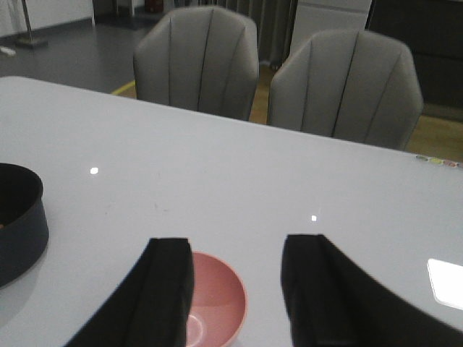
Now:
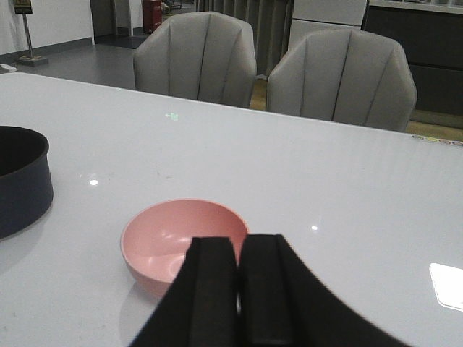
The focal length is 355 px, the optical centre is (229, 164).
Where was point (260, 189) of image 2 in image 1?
[259, 224]
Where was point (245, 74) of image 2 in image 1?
[247, 77]
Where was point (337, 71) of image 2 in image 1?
[342, 75]
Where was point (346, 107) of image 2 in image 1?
[350, 112]
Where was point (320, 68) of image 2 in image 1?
[324, 71]
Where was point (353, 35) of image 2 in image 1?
[359, 36]
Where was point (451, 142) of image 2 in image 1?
[455, 164]
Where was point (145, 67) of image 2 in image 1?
[145, 66]
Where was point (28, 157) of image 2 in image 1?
[22, 194]
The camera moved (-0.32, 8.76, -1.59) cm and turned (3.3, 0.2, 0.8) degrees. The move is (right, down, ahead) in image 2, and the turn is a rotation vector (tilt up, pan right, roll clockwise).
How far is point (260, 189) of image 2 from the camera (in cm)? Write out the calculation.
Same point in image 1: (259, 224)
Lens distortion: small
Corrected for the turn = (259, 224) rotated by (-3.3, -0.2, -0.8) degrees = (259, 245)
Parallax in y = 245 − 189 = 56 px
Pixels from centre = 245 − 164 = 81 px
Depth = (focal length × move down − pixels from centre × move ahead) ÷ parallax = (355 × 8.76 − 81 × (-1.59)) ÷ 56 = (3109.8 − (-128.79)) ÷ 56 = 3238.59 ÷ 56 = 57.8 cm
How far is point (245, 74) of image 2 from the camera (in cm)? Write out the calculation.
Same point in image 1: (247, 77)
Lens distortion: small
Corrected for the turn = (247, 77) rotated by (-3.3, -0.2, -0.8) degrees = (244, 98)
Parallax in y = 98 − 74 = 24 px
Pixels from centre = 98 − 164 = -66 px
Depth = (focal length × move down − pixels from centre × move ahead) ÷ parallax = (355 × 8.76 − (-66) × (-1.59)) ÷ 24 = (3109.8 − 104.94) ÷ 24 = 3004.86 ÷ 24 = 125.2 cm
